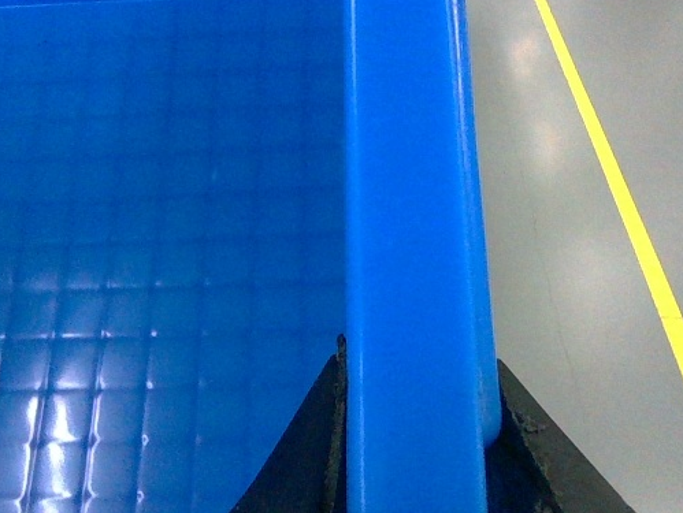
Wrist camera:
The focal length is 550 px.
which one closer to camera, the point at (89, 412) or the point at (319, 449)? Looking at the point at (89, 412) and the point at (319, 449), the camera sits closer to the point at (319, 449).
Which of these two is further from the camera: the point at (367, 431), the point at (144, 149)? Between the point at (367, 431) and the point at (144, 149), the more distant from the lens is the point at (144, 149).
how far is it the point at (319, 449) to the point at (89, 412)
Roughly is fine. The 3D distance between the point at (319, 449) and the point at (89, 412) comes to 186 mm.
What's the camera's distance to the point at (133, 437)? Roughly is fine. The point at (133, 437) sits 220 mm from the camera.
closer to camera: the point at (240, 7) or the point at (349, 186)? Depth-wise, of the point at (240, 7) and the point at (349, 186), the nearer is the point at (349, 186).
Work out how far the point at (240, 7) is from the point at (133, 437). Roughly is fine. Going straight from the point at (240, 7) to the point at (133, 437) covers 203 mm.
